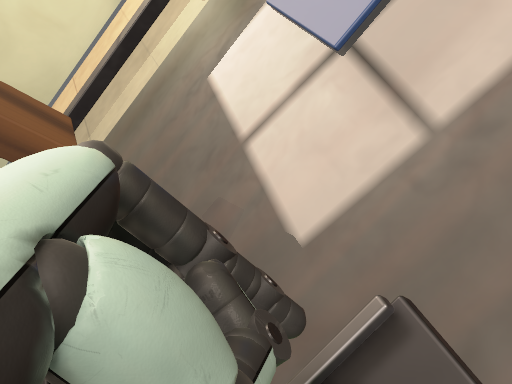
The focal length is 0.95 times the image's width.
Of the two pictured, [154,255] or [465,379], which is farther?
[465,379]

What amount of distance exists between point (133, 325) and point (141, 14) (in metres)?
0.57

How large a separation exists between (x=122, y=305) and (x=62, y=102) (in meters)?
3.65

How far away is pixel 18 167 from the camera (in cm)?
9.1

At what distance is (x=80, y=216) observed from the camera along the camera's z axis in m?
0.09

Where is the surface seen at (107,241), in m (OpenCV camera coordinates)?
(-0.025, 0.008, 0.081)

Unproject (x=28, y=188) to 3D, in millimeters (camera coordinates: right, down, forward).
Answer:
(-39, -1, 83)

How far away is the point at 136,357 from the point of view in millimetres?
75

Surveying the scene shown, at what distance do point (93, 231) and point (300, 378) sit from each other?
14.4 centimetres

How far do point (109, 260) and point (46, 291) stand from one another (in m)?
0.01

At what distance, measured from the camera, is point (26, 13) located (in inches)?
127.17

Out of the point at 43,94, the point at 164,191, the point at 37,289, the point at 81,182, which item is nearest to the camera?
the point at 37,289

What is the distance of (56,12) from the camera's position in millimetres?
3296

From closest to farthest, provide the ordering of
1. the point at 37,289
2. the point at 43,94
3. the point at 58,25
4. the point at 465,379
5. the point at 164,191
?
the point at 37,289
the point at 164,191
the point at 465,379
the point at 58,25
the point at 43,94

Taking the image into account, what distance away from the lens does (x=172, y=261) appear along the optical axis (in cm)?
13.0

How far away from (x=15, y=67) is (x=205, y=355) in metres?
3.81

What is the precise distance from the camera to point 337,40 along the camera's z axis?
337 mm

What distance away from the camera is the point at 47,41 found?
132.91 inches

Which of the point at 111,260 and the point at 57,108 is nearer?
the point at 111,260

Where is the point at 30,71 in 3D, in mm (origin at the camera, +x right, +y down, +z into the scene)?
(-1592, -851, 3443)

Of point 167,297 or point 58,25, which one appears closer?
point 167,297

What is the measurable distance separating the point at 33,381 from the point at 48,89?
3.88 m

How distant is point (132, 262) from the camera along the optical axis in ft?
0.26
